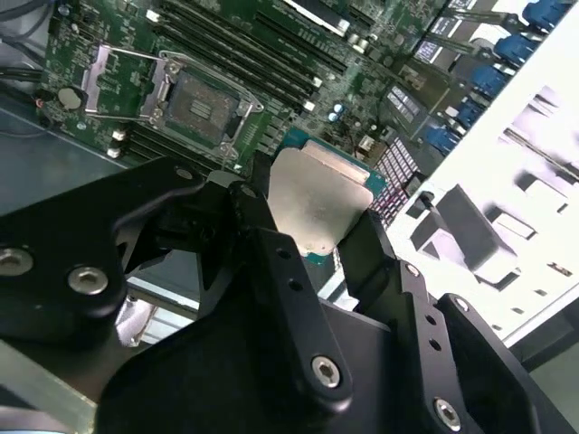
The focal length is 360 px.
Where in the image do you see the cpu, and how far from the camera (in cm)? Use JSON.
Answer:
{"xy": [318, 194], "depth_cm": 14.2}

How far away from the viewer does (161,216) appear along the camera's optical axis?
9.8 centimetres

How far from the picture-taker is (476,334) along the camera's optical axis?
0.100 metres

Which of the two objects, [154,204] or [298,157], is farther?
[298,157]

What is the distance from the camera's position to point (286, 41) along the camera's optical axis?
31.0cm

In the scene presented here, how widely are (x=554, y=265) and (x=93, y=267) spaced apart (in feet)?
1.778

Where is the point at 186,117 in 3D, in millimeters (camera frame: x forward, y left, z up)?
(346, 98, 95)

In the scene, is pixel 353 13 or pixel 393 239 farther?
pixel 353 13

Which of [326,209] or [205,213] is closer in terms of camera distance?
[205,213]

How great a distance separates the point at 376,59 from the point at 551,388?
2043mm

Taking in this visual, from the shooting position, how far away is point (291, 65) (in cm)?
32.0

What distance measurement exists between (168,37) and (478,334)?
12.66 inches

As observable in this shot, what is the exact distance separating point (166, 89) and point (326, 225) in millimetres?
251

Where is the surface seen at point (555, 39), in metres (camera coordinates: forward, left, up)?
(0.171, -0.129, 0.085)

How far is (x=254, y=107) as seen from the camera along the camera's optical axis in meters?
0.340

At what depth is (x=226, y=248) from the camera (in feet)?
0.332

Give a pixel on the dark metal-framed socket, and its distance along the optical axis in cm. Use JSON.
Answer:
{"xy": [201, 101], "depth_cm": 33.8}

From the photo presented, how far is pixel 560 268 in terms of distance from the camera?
1.489ft

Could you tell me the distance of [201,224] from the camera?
104 millimetres
